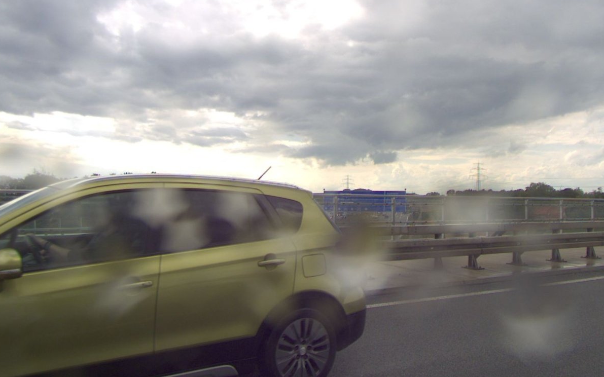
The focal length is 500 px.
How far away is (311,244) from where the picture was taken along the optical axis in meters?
3.75

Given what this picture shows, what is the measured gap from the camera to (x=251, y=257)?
11.3 feet

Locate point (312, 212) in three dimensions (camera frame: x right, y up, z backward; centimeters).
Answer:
(7, -18, -382)

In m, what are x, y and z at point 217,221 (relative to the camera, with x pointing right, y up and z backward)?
(-0.58, -0.22, -3.40)

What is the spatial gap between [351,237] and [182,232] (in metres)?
1.36

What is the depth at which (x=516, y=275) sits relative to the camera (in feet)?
29.5

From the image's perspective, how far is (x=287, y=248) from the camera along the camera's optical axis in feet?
12.1

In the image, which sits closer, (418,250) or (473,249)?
(418,250)

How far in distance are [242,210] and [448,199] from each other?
11.0 m

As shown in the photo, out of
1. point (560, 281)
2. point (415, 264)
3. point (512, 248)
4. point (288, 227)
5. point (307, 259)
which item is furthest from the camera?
point (512, 248)

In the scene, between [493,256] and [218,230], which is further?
[493,256]

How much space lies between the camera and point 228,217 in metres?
3.70

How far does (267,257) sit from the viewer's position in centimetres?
353

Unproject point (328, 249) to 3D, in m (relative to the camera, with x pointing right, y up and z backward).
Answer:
(0.20, -0.45, -3.80)

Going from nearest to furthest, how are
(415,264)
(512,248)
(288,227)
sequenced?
(288,227), (415,264), (512,248)

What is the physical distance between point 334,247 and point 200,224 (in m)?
1.08

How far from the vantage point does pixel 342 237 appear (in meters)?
3.96

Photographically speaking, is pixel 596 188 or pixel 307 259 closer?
pixel 307 259

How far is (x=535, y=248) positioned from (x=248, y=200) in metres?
10.4

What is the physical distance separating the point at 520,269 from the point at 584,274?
126 centimetres

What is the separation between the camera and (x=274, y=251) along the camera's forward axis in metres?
3.59

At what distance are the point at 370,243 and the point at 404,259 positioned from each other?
1.10 ft

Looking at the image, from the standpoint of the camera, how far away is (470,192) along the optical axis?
14.3 metres
